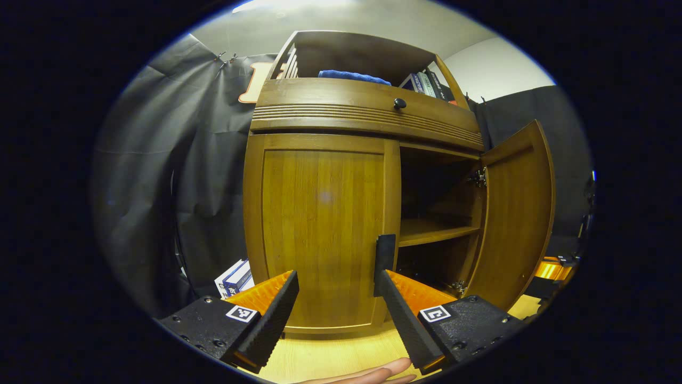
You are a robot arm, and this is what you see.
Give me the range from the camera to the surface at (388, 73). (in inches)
22.2 inches
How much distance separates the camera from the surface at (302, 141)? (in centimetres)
26.8 centimetres
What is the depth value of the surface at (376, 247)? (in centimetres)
29.2 centimetres
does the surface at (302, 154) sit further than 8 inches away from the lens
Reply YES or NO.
YES
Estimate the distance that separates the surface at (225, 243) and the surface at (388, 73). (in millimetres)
1103 millimetres
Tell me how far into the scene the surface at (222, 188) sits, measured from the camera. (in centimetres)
55.4 centimetres
